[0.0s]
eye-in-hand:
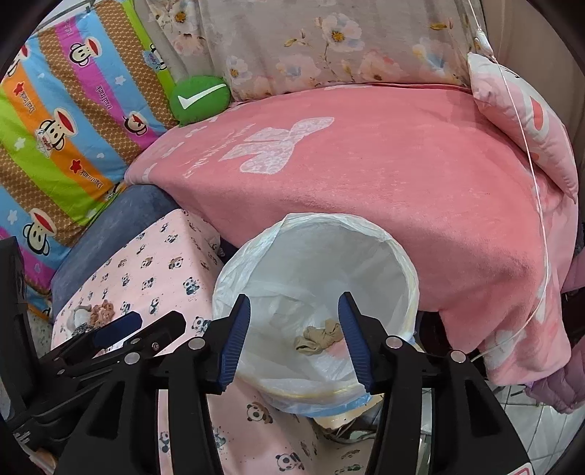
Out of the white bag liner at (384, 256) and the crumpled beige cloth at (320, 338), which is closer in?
The white bag liner
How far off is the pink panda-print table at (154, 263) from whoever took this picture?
Around 39.2 cm
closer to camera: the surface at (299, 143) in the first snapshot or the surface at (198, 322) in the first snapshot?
The surface at (198, 322) in the first snapshot
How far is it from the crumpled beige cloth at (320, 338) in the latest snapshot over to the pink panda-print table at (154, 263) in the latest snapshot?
Around 36.2 cm
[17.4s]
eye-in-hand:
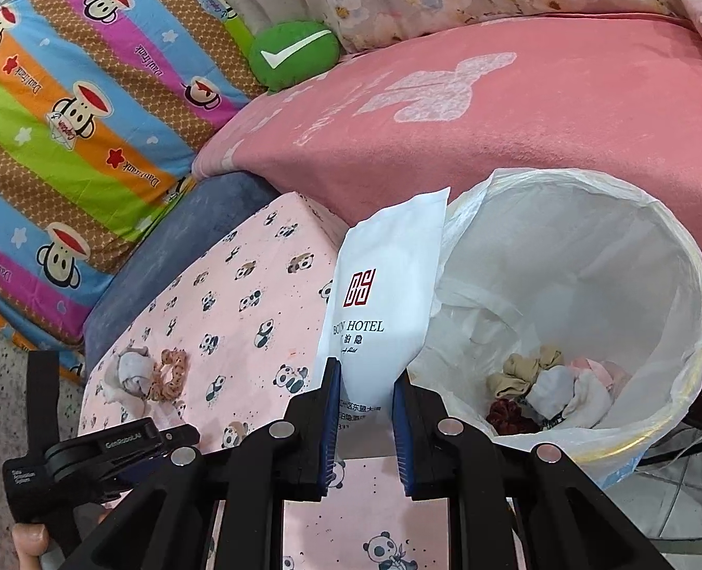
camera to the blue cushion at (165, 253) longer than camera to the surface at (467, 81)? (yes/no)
Yes
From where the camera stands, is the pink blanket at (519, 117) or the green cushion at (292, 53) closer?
The pink blanket
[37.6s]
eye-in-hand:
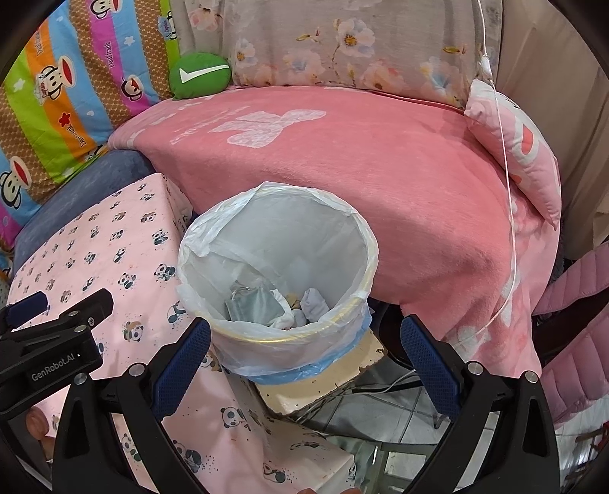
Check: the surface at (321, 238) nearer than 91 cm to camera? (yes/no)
Yes
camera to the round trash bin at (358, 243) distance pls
Around 30.7 cm
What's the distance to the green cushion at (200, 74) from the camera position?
Around 85.2 cm
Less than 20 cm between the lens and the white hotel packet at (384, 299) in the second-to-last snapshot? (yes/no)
Yes
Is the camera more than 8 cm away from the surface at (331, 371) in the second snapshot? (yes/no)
Yes
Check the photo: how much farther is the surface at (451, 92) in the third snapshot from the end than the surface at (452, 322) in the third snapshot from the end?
Around 17.2 cm
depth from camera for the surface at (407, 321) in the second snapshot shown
Around 9.6 cm
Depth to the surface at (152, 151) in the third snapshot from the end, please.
Around 87.8 cm
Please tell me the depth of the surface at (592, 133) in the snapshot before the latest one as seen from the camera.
Around 21.0 cm
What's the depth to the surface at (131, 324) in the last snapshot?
Around 22.0 cm
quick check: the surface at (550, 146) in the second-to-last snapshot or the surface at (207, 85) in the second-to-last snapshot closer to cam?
The surface at (550, 146) in the second-to-last snapshot
